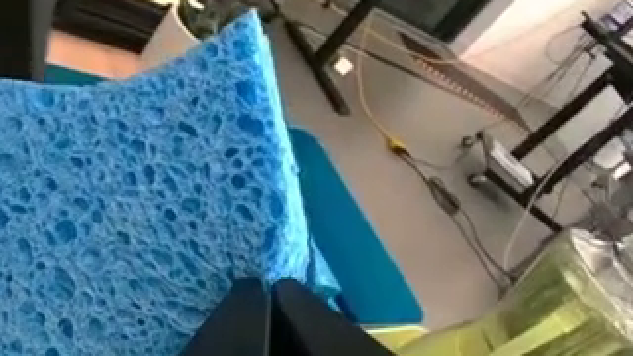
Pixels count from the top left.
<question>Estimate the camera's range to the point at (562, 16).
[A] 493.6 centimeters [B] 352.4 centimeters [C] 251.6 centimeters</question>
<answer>A</answer>
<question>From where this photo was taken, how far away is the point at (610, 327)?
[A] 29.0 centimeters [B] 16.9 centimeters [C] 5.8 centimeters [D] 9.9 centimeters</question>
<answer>A</answer>
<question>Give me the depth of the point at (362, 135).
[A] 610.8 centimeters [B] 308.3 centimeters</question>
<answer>B</answer>
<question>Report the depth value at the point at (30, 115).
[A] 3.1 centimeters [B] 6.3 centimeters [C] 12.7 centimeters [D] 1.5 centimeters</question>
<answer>C</answer>
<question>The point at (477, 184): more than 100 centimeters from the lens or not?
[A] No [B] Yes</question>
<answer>B</answer>
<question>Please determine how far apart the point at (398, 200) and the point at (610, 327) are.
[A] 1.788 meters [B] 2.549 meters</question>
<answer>B</answer>
